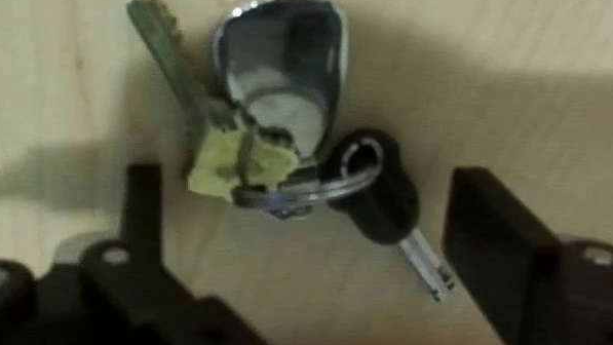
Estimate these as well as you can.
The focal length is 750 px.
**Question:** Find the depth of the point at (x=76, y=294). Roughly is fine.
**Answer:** approximately 12 centimetres

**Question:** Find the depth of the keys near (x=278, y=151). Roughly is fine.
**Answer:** approximately 16 centimetres

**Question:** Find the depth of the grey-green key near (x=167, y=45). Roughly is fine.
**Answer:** approximately 14 centimetres

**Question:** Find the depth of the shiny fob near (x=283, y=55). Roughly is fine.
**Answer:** approximately 15 centimetres

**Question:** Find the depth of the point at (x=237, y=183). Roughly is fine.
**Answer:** approximately 16 centimetres

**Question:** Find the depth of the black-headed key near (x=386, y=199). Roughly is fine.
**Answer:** approximately 17 centimetres

